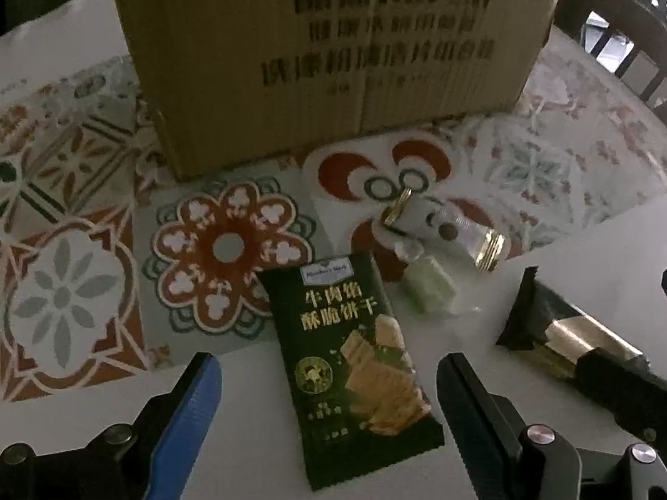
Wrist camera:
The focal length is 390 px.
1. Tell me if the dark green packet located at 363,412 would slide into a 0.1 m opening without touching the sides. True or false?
True.
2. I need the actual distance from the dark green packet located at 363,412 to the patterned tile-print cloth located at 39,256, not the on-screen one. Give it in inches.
7.3 in.
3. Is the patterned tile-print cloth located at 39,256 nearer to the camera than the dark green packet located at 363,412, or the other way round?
The dark green packet.
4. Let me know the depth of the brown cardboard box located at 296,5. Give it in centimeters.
12.9 cm.
